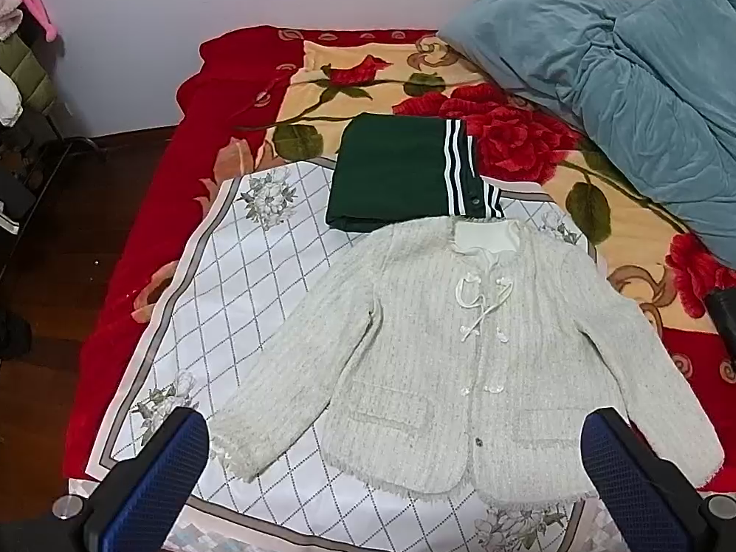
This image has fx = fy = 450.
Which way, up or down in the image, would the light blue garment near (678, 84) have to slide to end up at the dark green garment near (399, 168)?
down
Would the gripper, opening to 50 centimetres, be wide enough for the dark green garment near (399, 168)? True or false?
True.
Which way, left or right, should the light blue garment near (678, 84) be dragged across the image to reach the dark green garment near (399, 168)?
left
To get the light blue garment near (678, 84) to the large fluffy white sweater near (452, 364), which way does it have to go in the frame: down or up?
down
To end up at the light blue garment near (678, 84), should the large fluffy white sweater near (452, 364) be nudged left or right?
right
